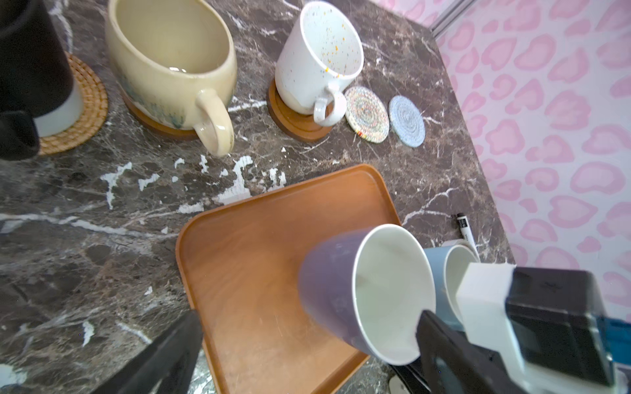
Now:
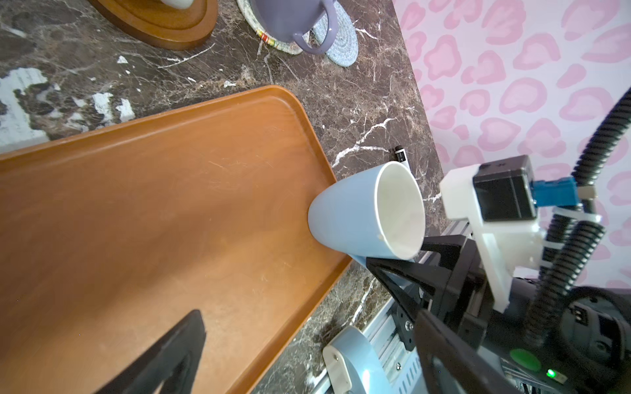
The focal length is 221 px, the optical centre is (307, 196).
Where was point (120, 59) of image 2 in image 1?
[283, 149]
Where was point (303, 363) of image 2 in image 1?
[373, 386]
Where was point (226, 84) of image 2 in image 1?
[333, 162]
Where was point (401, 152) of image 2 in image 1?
[463, 219]
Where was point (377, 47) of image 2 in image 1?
[441, 129]
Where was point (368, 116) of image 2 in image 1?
[432, 186]
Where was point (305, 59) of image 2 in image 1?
[384, 143]
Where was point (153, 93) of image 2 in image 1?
[296, 168]
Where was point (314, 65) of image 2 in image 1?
[390, 147]
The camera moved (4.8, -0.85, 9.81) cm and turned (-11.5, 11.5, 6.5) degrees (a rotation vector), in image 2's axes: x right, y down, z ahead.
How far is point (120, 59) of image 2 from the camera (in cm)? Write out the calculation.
In image 1: (283, 149)
Lens distortion: small, but non-square pixels can throw off triangulation
Depth ~ 17.9 cm
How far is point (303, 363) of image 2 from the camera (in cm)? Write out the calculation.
In image 1: (373, 386)
Lens distortion: small, but non-square pixels can throw off triangulation
Depth ~ 23.5 cm
